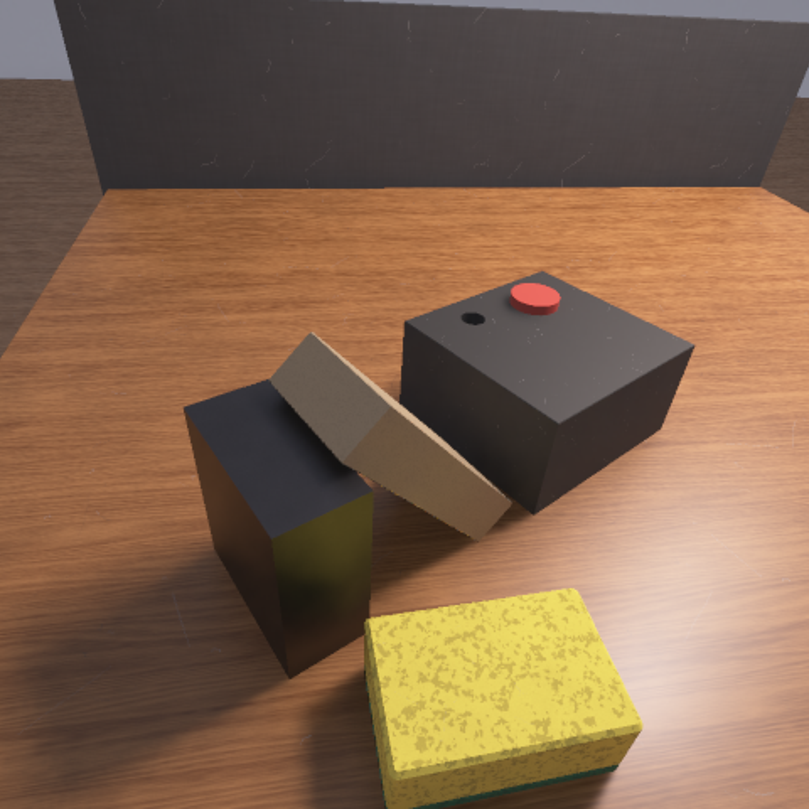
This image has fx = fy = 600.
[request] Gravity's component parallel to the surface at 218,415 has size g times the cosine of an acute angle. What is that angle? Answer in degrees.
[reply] 90
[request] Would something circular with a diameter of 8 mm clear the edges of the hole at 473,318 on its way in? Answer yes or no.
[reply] Yes.
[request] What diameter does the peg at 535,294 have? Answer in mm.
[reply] 34
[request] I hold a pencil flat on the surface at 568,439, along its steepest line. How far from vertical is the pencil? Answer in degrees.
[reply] 0
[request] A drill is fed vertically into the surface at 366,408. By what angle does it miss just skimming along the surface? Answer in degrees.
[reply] 50
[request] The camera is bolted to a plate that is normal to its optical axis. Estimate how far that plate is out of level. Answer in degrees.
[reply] 52
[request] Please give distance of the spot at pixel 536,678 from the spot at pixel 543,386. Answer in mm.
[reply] 160
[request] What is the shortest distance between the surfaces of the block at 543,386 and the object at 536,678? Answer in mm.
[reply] 77
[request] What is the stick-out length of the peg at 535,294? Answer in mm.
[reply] 7
